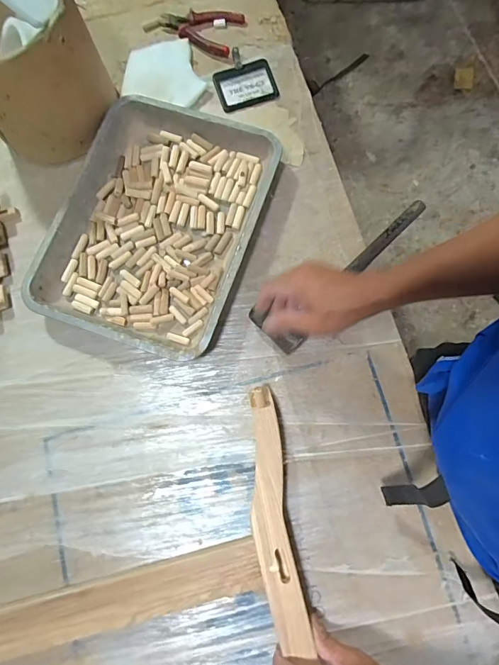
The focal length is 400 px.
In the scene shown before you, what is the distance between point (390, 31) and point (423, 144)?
537mm

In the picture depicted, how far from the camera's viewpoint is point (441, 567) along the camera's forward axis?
524mm

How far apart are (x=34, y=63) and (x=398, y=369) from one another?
636 millimetres

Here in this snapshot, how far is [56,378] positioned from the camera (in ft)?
1.946

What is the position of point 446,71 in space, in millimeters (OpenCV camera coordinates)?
(792, -1047, 1594)

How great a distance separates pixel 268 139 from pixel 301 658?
0.709 meters

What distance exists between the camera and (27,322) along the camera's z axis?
1.998ft

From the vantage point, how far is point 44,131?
1.946 ft

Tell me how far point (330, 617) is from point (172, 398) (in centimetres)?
35.3

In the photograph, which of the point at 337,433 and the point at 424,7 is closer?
the point at 337,433

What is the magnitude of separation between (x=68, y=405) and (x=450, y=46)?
1.952 m

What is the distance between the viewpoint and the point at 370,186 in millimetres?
1492

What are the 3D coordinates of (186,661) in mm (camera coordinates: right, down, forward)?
(-81, 418, 505)

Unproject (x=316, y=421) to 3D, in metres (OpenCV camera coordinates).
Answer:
(0.096, 0.127, 0.568)

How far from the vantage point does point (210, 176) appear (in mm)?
649

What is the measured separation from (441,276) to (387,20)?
1.772 metres

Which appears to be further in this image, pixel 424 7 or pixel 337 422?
pixel 424 7

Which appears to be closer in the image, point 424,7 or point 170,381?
point 170,381

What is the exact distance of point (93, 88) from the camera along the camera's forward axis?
0.612 meters

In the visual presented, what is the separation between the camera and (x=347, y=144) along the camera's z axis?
152.5 centimetres

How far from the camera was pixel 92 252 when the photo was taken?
0.625 meters
